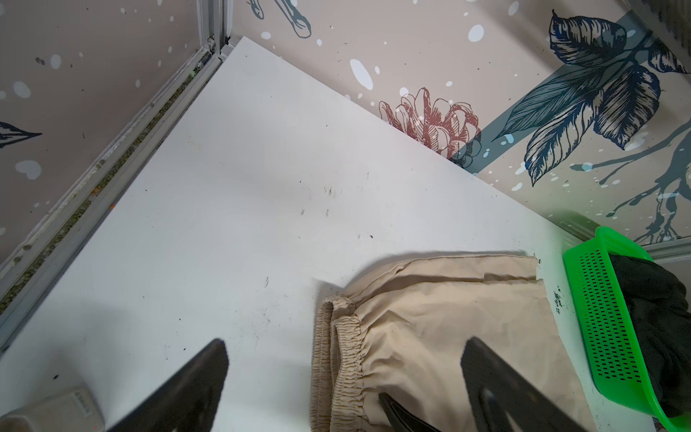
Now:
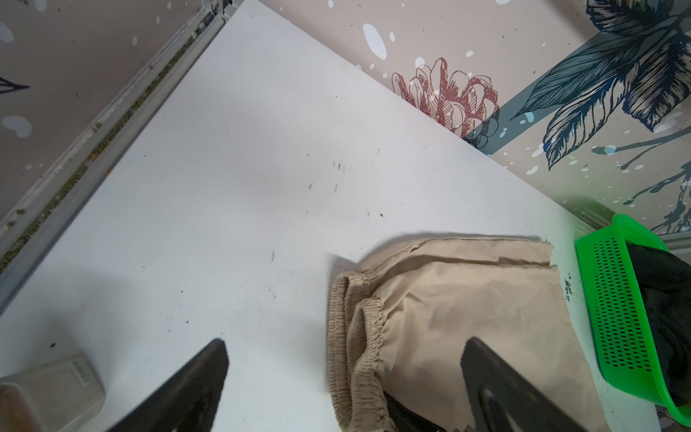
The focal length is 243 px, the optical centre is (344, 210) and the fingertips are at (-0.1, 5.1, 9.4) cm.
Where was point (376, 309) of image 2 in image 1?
[352, 325]
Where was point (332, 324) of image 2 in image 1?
[318, 350]
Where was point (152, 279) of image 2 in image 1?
[150, 308]
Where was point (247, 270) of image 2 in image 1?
[241, 296]
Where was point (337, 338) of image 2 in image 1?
[322, 364]
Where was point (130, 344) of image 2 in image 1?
[129, 373]
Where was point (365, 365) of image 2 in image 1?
[347, 384]
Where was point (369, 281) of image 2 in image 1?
[354, 305]
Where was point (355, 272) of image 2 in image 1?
[340, 297]
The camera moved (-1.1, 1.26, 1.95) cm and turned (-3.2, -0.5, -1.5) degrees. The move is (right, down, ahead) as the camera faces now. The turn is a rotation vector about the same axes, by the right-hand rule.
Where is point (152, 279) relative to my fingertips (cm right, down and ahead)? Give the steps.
Match in image 1: (150, 308)
Lens distortion: small
Corrected for the turn = (150, 308) rotated by (3.2, 0.5, 1.5) degrees = (155, 287)
Shift in y = 287 − 279 = 8 px, too small to triangulate
Estimated depth ≈ 24.4 cm
Right of the camera ≈ -19.3 cm
Down from the camera ≈ 6.5 cm
Offset = (right, down, depth) − fingertips = (-19.3, 6.5, 24.4) − (-0.1, 5.1, 9.4) = (-19.2, 1.4, 15.0) cm
Is that point where the fingertips would close? no
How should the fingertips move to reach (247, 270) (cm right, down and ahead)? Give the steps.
Match in image 1: (241, 296)
Lens distortion: small
Corrected for the turn = (241, 296) rotated by (3.2, 0.5, 1.5) degrees = (243, 278)
Shift in y = 278 − 270 = 8 px, too small to triangulate
Estimated depth ≈ 28.3 cm
Right of the camera ≈ -11.2 cm
Down from the camera ≈ 6.6 cm
Offset = (right, down, depth) − fingertips = (-11.2, 6.6, 28.3) − (-0.1, 5.1, 9.4) = (-11.1, 1.5, 18.9) cm
Is that point where the fingertips would close? no
